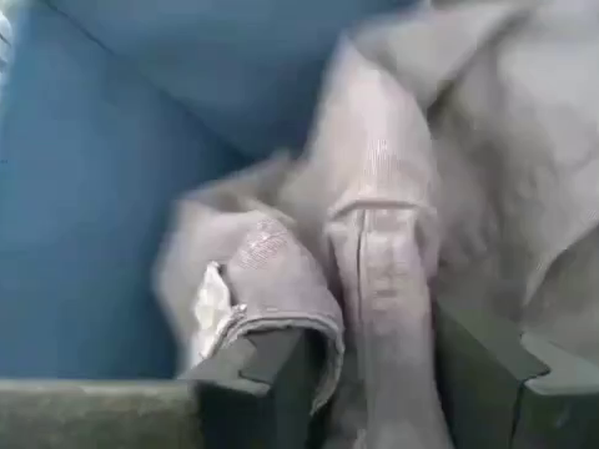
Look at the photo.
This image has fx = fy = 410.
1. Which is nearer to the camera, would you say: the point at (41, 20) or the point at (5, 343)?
point at (5, 343)
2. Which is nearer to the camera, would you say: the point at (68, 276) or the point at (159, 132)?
point at (68, 276)
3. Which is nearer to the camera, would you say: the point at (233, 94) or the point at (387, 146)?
point at (387, 146)
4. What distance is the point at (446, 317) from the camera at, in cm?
8.3
